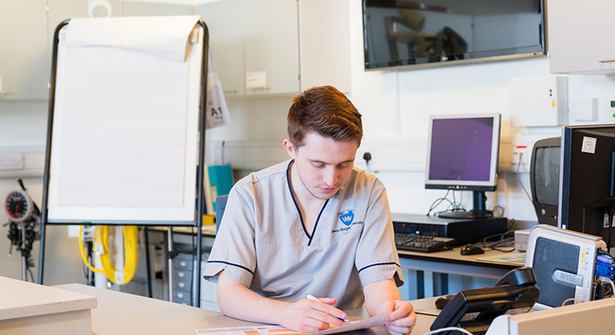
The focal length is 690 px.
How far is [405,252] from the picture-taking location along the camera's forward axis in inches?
111

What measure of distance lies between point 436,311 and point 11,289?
1.03 metres

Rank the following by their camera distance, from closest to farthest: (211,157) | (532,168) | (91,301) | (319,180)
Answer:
(91,301)
(319,180)
(532,168)
(211,157)

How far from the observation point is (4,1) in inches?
138

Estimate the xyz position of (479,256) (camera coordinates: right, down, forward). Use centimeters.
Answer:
(66, 34, 265)

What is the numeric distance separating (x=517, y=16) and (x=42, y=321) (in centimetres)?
241

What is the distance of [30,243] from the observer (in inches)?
143

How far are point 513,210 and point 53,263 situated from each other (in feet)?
8.22

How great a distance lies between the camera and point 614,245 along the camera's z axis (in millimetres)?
1865

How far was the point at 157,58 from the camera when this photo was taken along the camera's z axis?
3.04 m

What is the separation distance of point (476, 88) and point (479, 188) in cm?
53

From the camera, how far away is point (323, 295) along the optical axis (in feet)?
6.05

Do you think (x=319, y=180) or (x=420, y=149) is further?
(x=420, y=149)

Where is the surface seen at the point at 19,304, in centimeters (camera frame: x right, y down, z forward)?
(-54, 26, 129)

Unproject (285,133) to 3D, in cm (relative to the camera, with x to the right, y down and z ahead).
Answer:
(-13, -20, 402)

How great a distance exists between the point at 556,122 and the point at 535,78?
0.22 metres

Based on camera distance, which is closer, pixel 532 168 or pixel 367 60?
pixel 532 168

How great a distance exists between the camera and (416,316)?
1.64 m

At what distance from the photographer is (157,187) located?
2.99m

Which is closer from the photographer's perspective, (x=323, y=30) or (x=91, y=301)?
(x=91, y=301)

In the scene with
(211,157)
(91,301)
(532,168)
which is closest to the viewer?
(91,301)

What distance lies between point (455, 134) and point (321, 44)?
38.3 inches

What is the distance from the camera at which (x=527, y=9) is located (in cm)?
296
